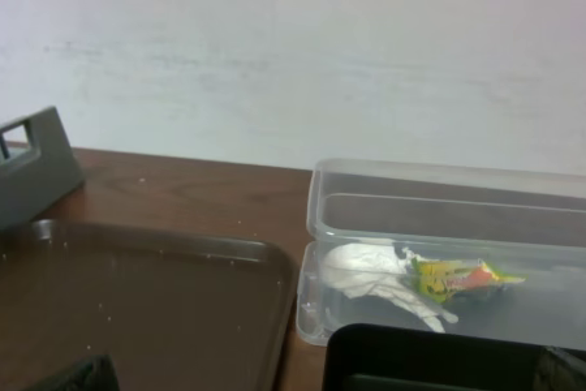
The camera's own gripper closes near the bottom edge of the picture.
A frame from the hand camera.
What is the separation between the fingertips and the brown tray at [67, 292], in mm? Roughly is fine.

340

